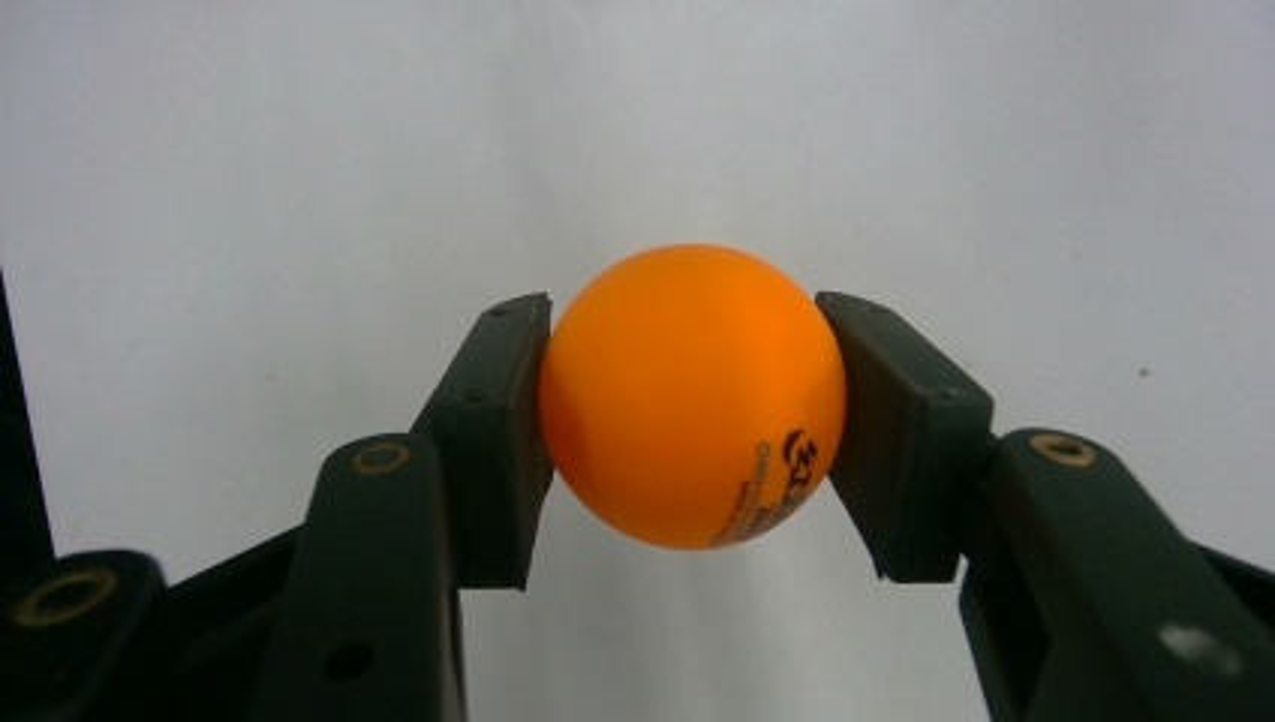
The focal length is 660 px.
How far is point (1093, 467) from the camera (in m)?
0.069
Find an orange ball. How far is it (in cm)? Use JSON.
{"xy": [693, 374], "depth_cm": 8.2}
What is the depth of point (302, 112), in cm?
18.1
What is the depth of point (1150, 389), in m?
0.167
